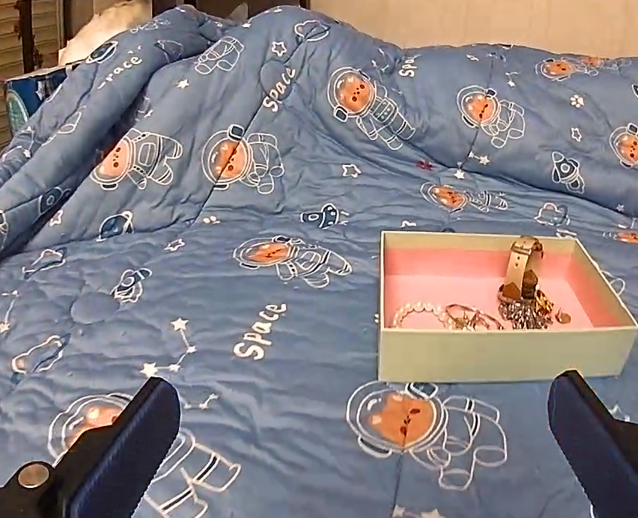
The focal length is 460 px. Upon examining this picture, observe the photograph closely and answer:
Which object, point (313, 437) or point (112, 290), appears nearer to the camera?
point (313, 437)

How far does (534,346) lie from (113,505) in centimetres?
29.1

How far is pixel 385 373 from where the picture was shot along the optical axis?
1.051 ft

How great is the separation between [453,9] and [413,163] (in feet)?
3.124

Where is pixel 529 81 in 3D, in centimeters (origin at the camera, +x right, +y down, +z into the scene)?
(33.1, -28.4, 64.4)

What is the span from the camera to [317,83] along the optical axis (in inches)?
23.56

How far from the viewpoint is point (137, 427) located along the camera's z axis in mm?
92

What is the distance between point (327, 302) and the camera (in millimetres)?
406

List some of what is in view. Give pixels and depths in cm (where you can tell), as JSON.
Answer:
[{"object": "beige strap", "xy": [523, 266], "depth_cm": 37.1}, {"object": "pearl bracelet", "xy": [417, 315]}, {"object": "quilt", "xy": [254, 205], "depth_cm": 56.3}]

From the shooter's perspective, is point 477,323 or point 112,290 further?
point 112,290

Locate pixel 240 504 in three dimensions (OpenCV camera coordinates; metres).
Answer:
(-0.045, 0.133, 0.225)

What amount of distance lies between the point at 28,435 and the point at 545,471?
0.334 metres

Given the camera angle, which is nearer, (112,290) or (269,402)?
(269,402)

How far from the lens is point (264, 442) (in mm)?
269

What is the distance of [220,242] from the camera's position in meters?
0.500

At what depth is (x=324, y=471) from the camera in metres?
0.250

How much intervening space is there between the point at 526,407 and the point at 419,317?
129 mm

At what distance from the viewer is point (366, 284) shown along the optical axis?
43.5 centimetres
